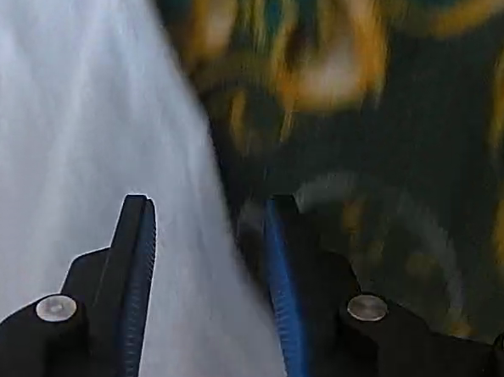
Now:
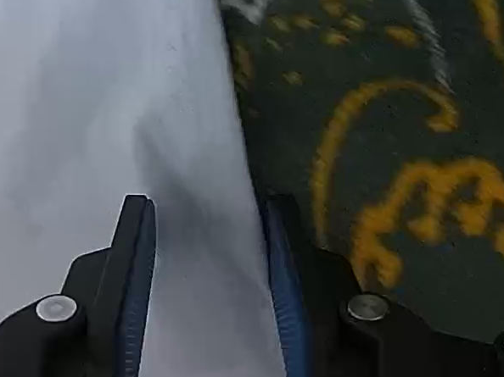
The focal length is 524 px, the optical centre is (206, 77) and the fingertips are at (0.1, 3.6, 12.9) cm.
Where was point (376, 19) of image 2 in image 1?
[398, 248]
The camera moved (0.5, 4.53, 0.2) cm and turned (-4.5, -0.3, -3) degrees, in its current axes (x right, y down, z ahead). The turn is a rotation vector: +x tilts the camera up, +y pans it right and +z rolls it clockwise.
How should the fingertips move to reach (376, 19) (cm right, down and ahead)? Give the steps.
Same point in image 1: (398, 248)
Lens distortion: too large to triangulate
Depth ≈ 11.1 cm
Right of the camera ≈ 3.8 cm
Down from the camera ≈ -1.3 cm
Offset = (right, down, depth) − fingertips = (3.8, -1.3, 11.1) − (0.1, 3.6, 12.9) = (3.7, -4.9, -1.8) cm
Between the fingers? no
